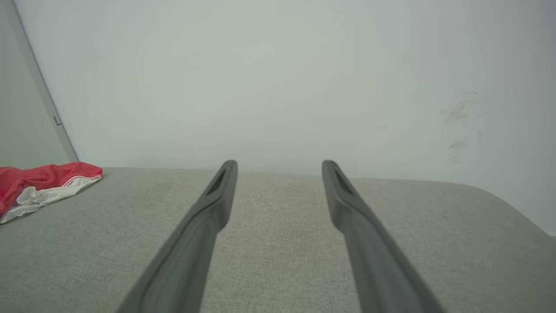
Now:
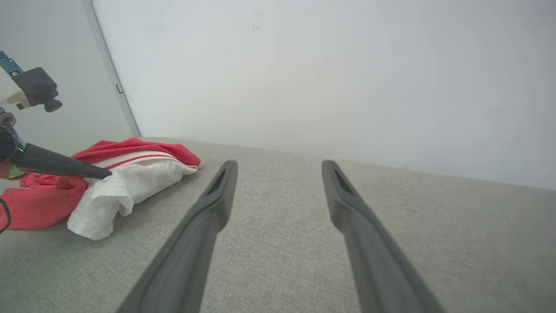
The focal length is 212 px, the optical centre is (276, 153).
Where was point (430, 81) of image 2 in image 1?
[336, 109]
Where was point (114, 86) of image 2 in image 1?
[51, 118]
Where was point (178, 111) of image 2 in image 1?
[123, 141]
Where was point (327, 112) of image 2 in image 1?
[264, 135]
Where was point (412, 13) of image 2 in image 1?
[316, 60]
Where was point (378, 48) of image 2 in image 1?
[296, 85]
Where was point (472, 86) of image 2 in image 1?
[364, 111]
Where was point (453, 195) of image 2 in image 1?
hidden
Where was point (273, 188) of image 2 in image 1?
hidden
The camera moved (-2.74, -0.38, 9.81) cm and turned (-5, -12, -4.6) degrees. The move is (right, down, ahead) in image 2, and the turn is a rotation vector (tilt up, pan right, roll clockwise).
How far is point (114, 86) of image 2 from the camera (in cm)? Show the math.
Match in image 1: (51, 118)
Lens distortion: too large to triangulate
Estimated depth ≈ 82.7 cm
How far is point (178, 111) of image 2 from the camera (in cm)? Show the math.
Match in image 1: (123, 141)
Lens distortion: small
Without the rotation = (123, 141) rotated by (5, 12, 4.6) degrees = (183, 115)
Shift in x = 183 - 178 = 5 px, too small to triangulate
Estimated depth ≈ 78.4 cm
